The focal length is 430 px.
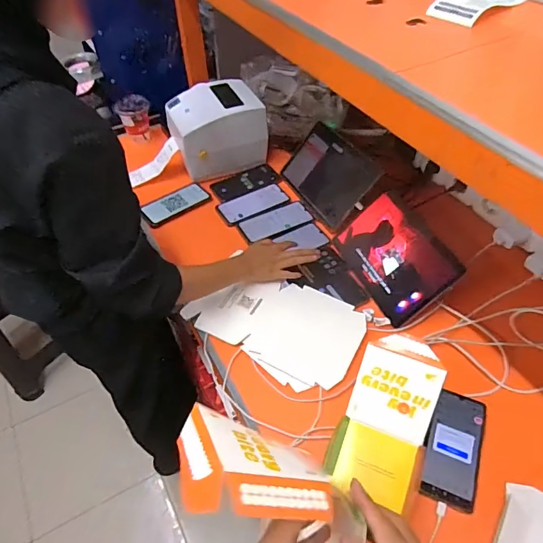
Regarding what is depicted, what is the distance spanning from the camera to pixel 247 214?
3.425 feet

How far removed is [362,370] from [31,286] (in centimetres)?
56.3

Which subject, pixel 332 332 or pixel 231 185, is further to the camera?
pixel 231 185

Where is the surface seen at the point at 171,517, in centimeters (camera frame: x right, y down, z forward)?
(-32.1, 78.7, 137.5)

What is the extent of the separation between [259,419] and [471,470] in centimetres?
32.7

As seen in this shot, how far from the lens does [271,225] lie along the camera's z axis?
101.0 centimetres

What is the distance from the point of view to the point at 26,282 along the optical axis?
2.361ft

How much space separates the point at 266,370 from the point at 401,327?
0.270 metres

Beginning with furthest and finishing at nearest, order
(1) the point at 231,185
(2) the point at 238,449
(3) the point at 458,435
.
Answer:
(1) the point at 231,185
(3) the point at 458,435
(2) the point at 238,449

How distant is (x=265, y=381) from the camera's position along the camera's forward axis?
2.432ft

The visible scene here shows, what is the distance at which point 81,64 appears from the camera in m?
1.270

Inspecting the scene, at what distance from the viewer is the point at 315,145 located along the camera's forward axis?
1.100 metres

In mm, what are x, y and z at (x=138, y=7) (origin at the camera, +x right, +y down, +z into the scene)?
(-356, -707, 1149)

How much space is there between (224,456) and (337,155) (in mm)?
816

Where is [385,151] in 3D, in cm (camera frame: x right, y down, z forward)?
(28.8, -30.4, 108.7)

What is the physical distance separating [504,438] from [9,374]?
1.753 m

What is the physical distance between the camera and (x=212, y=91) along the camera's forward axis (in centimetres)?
110.1

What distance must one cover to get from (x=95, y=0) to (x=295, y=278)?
87.5 cm

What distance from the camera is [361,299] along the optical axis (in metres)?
0.859

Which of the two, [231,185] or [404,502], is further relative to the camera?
[231,185]

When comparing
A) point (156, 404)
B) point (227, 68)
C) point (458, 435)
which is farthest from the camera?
point (227, 68)

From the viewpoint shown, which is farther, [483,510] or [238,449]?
[483,510]

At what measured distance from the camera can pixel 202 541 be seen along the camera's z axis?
1323mm
